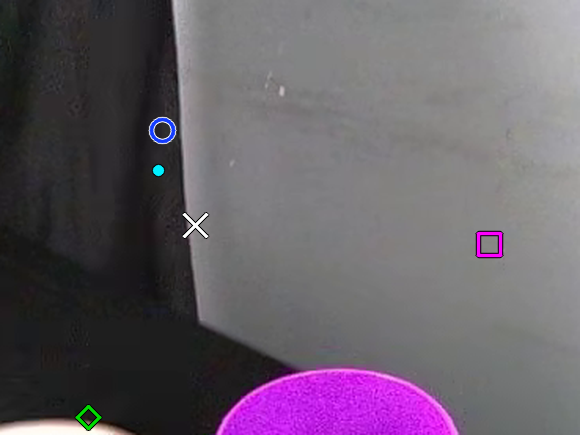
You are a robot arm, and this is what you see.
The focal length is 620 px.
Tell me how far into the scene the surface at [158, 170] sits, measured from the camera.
34.4 inches
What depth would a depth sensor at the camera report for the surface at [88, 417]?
17.2 inches
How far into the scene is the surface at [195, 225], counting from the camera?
39.5 inches
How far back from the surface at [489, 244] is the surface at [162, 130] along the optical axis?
6.5 inches
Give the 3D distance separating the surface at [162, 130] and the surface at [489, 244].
18.1 inches
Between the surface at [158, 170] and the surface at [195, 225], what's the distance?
6.2 inches
